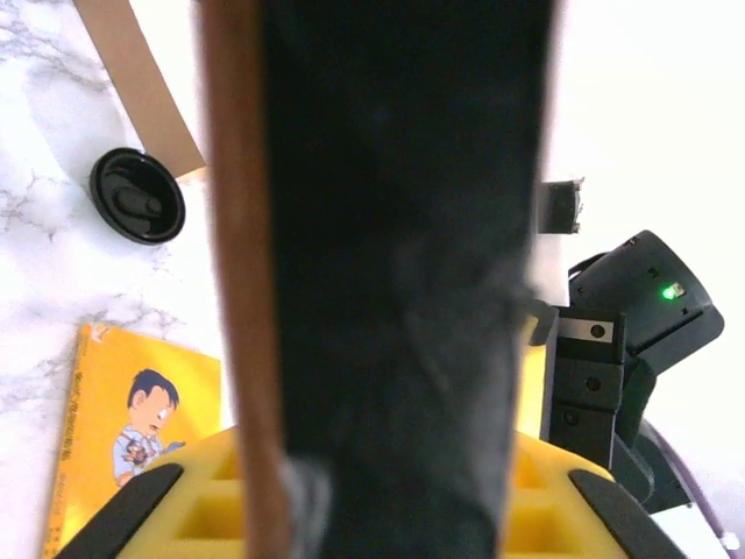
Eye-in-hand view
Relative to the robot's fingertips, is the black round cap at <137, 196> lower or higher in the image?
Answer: Higher
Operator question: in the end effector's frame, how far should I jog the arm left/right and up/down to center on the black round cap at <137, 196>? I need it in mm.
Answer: Left by 221 millimeters, then down by 67 millimeters
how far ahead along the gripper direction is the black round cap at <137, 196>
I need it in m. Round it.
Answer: Approximately 0.33 meters
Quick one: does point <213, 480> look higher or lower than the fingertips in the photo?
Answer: Lower
